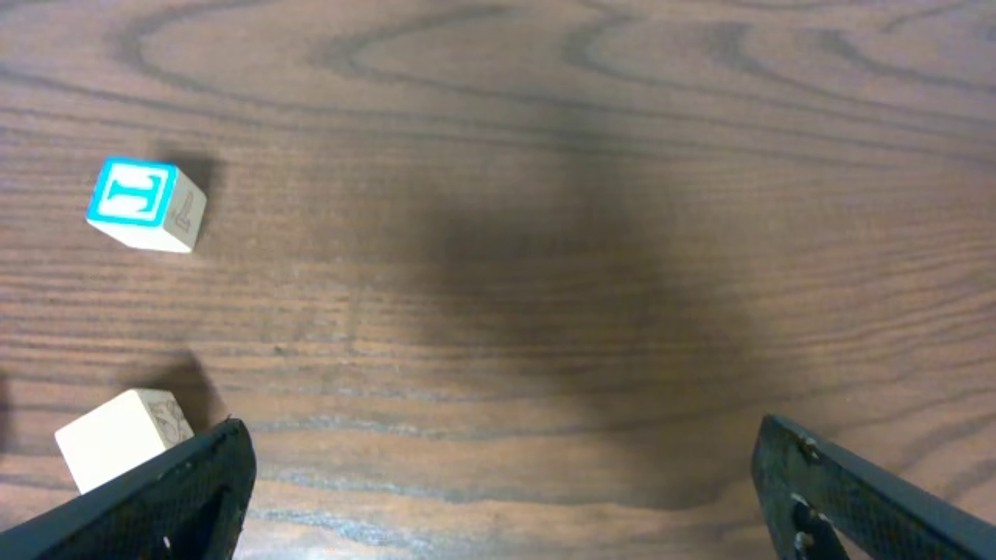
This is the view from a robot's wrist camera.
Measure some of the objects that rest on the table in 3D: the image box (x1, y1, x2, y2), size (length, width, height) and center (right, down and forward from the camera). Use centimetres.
1. white cube block: [87, 157, 207, 252]; [3.4, 3.4, 3.3]; [-15.4, -3.0, 22.4] cm

